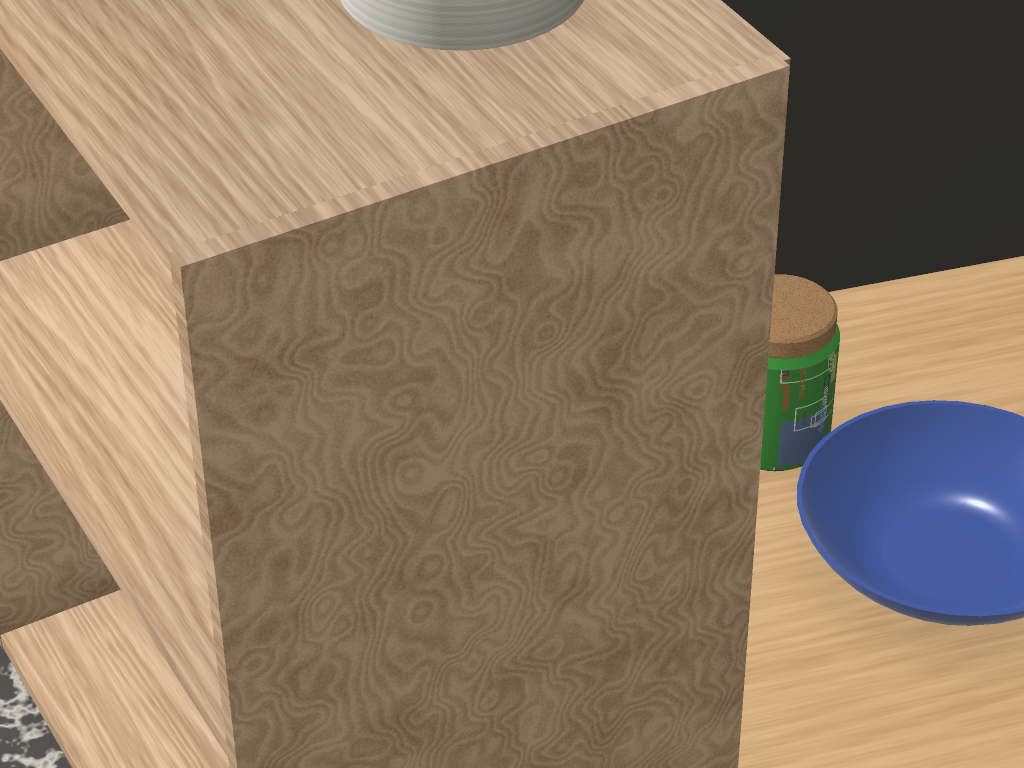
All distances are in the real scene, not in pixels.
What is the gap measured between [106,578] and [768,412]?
39.9 cm

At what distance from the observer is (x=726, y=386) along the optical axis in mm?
1060

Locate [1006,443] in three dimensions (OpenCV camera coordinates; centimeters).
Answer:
(29.5, 3.6, 153.1)

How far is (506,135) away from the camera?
938 millimetres

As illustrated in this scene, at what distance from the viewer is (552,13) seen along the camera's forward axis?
3.241 feet

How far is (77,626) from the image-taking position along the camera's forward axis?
1.448 metres

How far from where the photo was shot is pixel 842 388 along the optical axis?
5.311 feet

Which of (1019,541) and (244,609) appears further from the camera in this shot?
(1019,541)

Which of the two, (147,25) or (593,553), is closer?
(147,25)

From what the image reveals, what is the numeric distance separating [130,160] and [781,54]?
25.0 cm

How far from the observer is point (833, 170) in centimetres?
188.6

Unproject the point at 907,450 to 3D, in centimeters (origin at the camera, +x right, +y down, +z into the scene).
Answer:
(23.7, 4.0, 153.9)

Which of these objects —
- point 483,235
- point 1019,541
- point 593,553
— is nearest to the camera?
point 483,235

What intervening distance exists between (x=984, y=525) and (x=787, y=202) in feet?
1.451

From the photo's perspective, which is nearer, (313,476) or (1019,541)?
(313,476)

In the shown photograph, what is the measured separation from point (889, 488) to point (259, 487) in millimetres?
658

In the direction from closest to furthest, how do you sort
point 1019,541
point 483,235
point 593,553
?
1. point 483,235
2. point 593,553
3. point 1019,541

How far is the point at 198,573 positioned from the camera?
1.122 meters

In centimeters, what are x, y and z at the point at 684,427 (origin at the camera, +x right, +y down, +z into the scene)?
(7.1, 1.8, 106.1)

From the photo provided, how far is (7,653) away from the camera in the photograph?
1443 millimetres

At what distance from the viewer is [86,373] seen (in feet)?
4.027

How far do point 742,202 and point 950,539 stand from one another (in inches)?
21.92

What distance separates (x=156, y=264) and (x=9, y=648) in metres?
0.272
